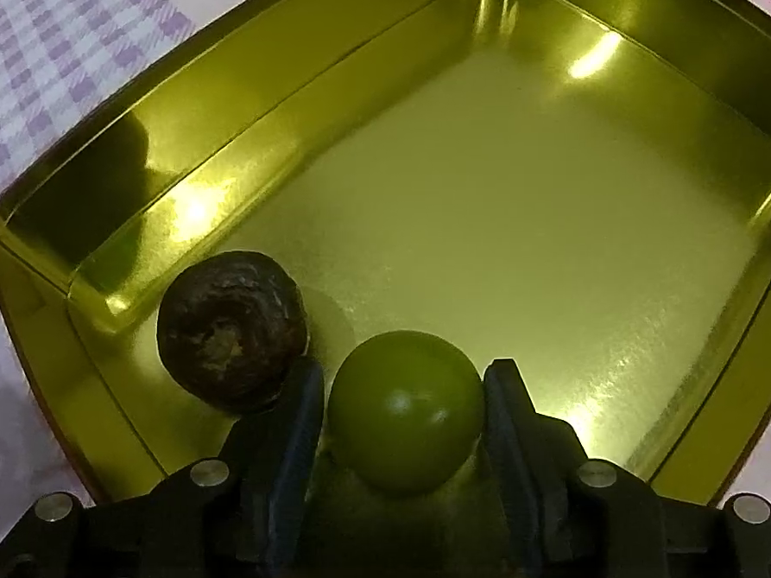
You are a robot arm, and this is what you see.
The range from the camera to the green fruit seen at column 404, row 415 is 4 in.
